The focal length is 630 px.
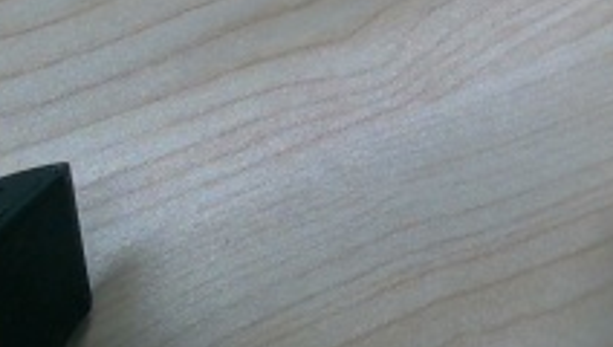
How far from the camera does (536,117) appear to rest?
0.083m

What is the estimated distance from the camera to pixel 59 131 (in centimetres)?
8.4

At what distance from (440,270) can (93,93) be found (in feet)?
0.168

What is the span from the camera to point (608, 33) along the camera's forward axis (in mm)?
88

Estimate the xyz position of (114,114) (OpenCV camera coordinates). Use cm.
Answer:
(-2.5, -0.8, 8.5)

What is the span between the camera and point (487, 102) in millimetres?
84

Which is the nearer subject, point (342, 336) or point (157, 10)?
point (342, 336)

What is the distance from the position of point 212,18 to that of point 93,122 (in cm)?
2.2

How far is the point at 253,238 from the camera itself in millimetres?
77

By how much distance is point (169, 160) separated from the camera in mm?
82

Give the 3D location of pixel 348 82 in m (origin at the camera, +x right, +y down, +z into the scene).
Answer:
(0.006, -0.012, 0.086)

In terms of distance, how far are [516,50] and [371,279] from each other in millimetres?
39

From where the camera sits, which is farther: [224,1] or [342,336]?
[224,1]

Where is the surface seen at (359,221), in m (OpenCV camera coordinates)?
(0.007, 0.006, 0.077)

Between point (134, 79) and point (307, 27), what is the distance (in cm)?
2.5

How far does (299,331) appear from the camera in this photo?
0.072m

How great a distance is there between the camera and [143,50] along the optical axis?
0.089 m

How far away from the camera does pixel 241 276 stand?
0.075m
